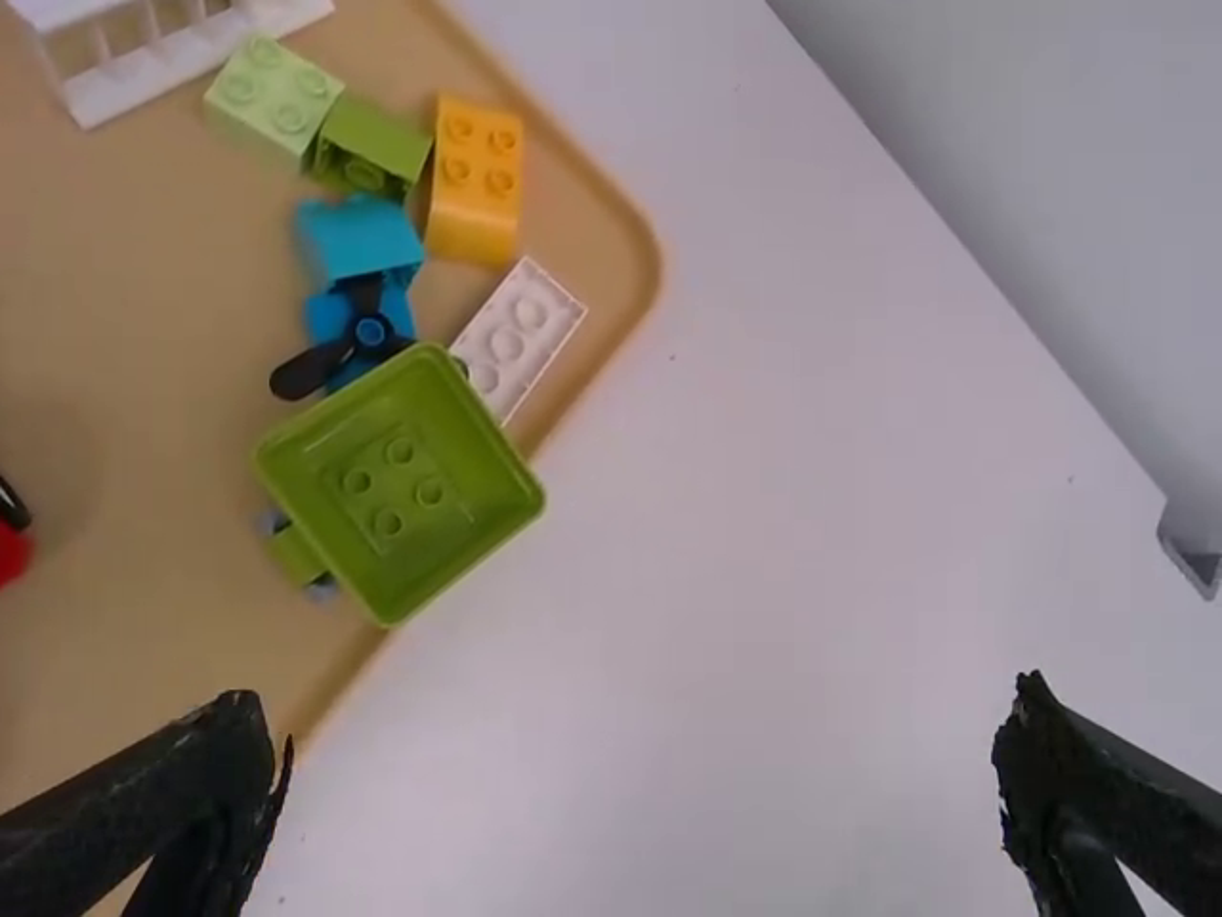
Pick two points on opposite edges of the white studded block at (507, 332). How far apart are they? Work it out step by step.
Physical span ≈ 3.2 cm
Edges: (479, 310), (547, 365)
Apparent span = √((547 - 479)² + (365 - 310)²) = 87 px
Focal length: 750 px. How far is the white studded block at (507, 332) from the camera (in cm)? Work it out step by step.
Distance = focal length × physical span / apparent span = 750 × 3.2 / 87 = 27.6 cm
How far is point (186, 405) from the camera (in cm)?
23.6
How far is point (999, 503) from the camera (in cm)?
39.8
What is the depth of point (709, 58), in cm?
35.1
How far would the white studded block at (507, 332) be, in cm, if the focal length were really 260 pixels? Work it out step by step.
Distance = focal length × physical span / apparent span = 260 × 3.2 / 87 = 9.6 cm
